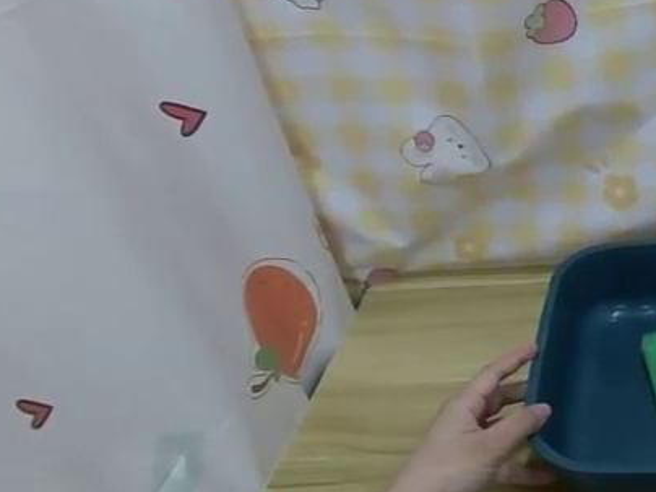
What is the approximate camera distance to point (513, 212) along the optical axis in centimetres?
66.7

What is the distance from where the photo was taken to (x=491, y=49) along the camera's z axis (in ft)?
1.81

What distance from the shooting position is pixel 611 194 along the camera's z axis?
2.035 feet

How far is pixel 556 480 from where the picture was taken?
1.594ft

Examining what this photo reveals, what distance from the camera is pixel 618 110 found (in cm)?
57.1

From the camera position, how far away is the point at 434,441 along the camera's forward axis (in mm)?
461
